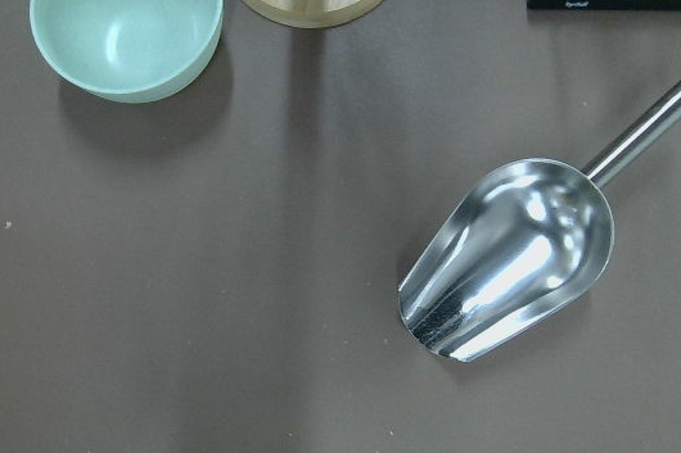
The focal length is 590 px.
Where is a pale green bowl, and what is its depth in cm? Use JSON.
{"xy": [125, 39], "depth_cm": 44.9}
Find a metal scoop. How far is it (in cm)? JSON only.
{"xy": [510, 275], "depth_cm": 39.7}
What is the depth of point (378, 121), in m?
0.439
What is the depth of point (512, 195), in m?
0.395
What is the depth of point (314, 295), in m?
0.426
